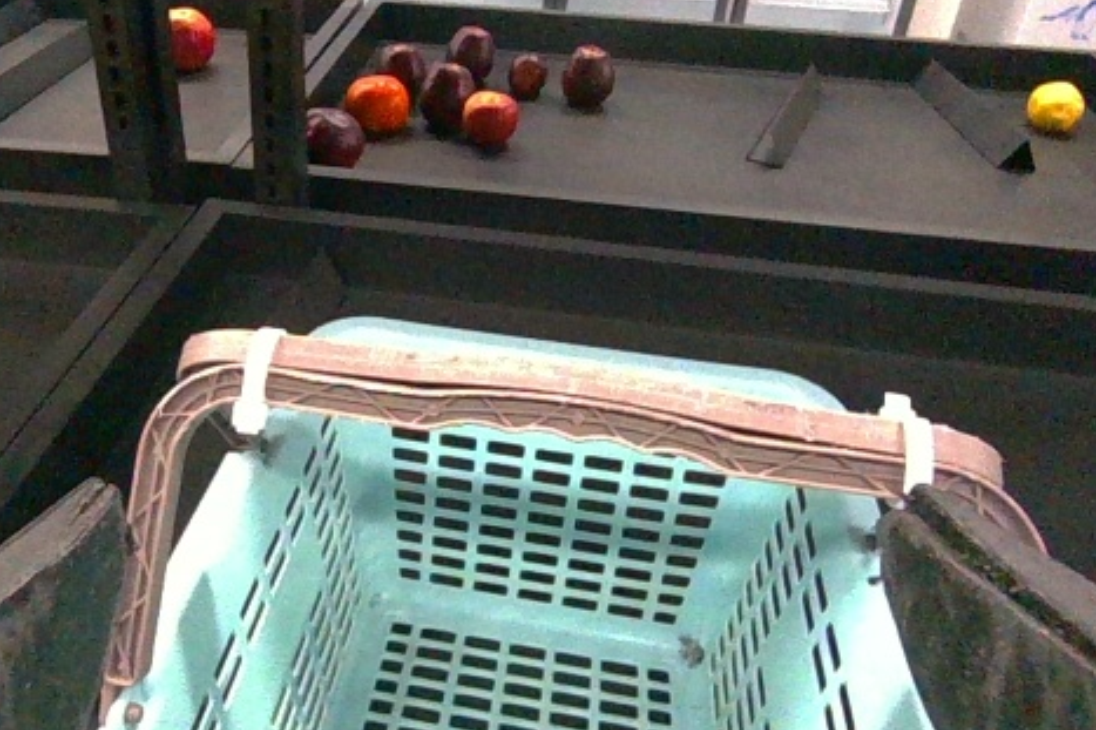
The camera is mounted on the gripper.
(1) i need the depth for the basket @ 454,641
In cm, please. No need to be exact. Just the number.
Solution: 57
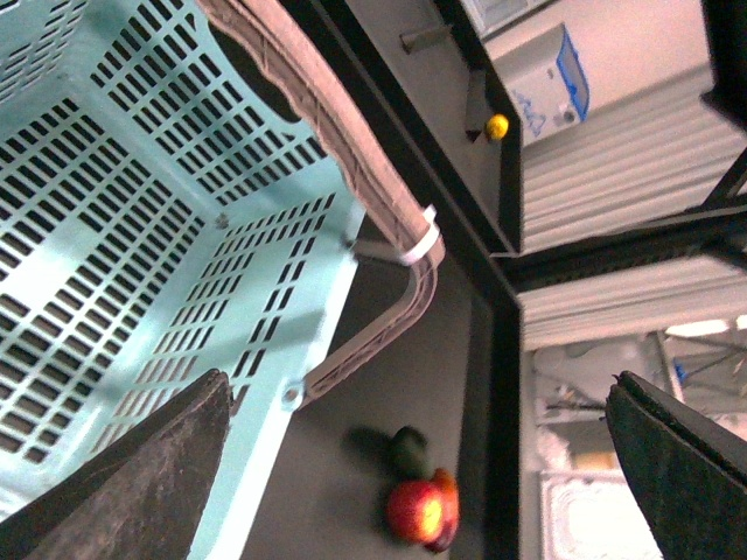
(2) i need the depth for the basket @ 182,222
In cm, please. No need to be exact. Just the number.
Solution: 48
